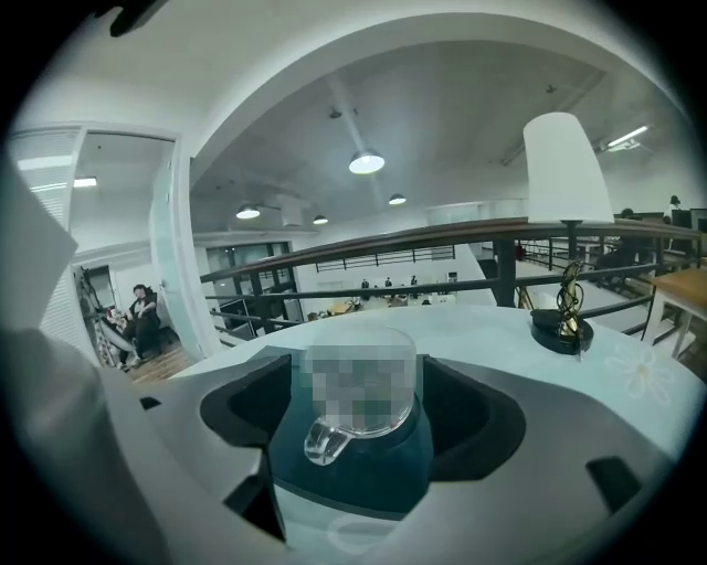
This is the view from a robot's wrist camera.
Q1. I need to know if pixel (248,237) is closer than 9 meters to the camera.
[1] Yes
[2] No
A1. 1

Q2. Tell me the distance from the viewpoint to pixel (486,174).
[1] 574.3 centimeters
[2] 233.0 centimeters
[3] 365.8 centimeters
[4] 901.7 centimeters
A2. 3

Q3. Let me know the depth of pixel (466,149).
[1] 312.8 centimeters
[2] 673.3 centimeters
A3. 1

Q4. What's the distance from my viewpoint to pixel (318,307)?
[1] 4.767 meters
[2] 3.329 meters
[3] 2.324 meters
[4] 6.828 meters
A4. 4

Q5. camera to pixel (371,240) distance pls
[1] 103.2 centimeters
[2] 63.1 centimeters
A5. 2

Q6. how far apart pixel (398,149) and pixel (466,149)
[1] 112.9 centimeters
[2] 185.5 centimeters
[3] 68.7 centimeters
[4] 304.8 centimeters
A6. 2

